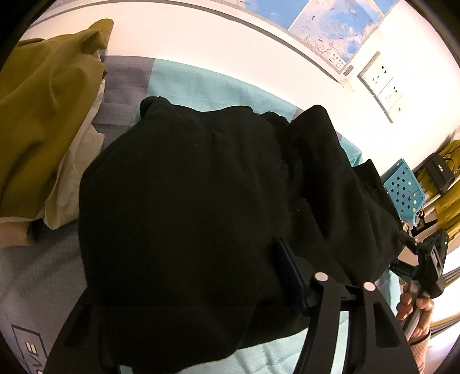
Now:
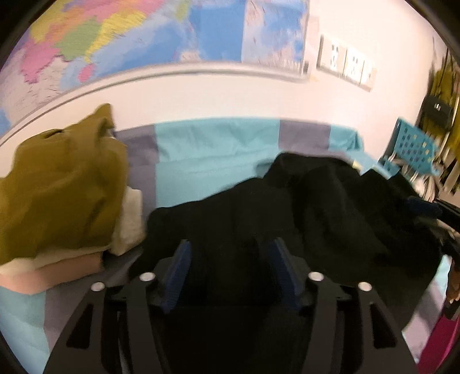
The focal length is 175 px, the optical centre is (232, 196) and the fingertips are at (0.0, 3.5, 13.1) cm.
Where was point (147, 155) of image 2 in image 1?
[131, 92]
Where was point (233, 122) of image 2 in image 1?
[246, 88]
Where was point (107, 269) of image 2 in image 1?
[41, 241]
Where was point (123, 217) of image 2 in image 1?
[68, 170]
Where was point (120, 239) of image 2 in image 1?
[56, 206]
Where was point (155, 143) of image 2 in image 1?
[146, 81]
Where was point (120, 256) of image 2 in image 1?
[54, 230]
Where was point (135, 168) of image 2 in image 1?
[112, 105]
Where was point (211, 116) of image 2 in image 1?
[226, 73]
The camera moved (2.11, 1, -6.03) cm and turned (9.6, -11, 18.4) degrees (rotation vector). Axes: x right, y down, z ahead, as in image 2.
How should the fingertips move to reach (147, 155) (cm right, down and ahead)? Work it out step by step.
In image 1: (131, 92)
Lens distortion: too large to triangulate
Depth ≈ 29.4 cm
Right of the camera ≈ -15.9 cm
Down from the camera ≈ -7.7 cm
From the fingertips = (right, down, depth) - fingertips = (-15.9, -7.7, 29.4) - (0.0, 3.5, 13.1) = (-15.9, -11.2, 16.3) cm
Is that point where the fingertips would close? no
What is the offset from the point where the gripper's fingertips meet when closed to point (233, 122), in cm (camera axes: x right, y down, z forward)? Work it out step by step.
In image 1: (246, 88)
Lens distortion: too large to triangulate
Depth ≈ 32.2 cm
Right of the camera ≈ 0.1 cm
Down from the camera ≈ -14.5 cm
From the fingertips = (right, down, depth) - fingertips = (0.1, -14.5, 32.2) - (0.0, 3.5, 13.1) = (0.1, -18.0, 19.1) cm
Is that point where the fingertips would close? no
